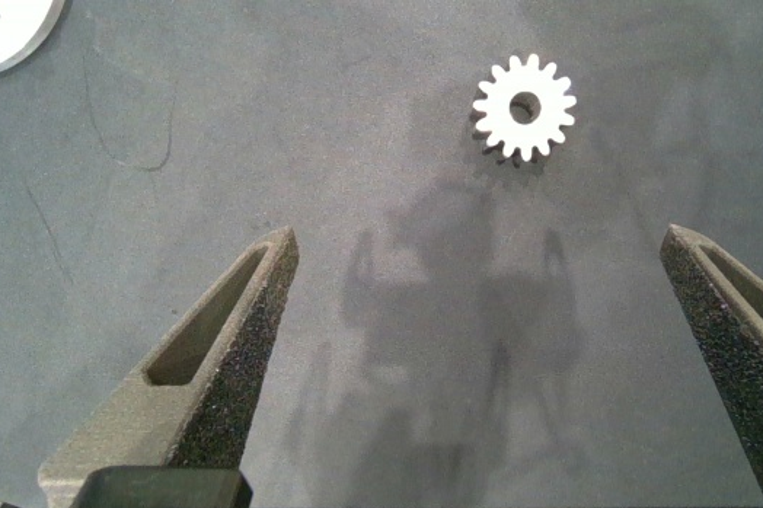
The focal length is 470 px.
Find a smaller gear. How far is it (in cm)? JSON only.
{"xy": [524, 106], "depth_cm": 24.9}
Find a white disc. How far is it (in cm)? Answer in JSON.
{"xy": [3, 38], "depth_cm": 24.7}
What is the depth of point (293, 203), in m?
0.266
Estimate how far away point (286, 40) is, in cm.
25.4
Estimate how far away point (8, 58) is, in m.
0.251
